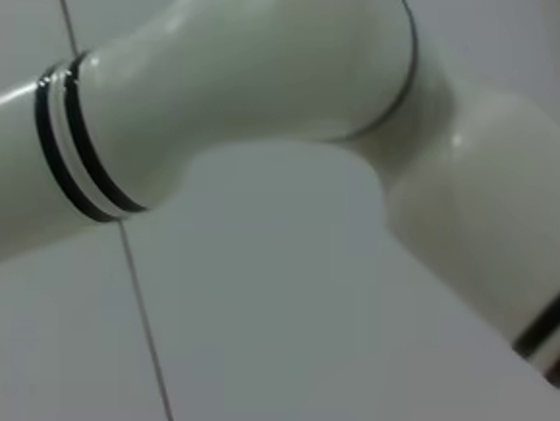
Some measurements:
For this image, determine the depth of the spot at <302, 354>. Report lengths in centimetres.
About 86.4 centimetres
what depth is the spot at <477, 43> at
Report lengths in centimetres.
About 93.6 centimetres
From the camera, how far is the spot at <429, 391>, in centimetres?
About 88.7 centimetres
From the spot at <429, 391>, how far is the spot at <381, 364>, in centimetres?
About 4.2 centimetres
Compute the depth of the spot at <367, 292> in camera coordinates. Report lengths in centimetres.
About 88.4 centimetres
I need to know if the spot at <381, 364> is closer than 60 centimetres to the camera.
Nope
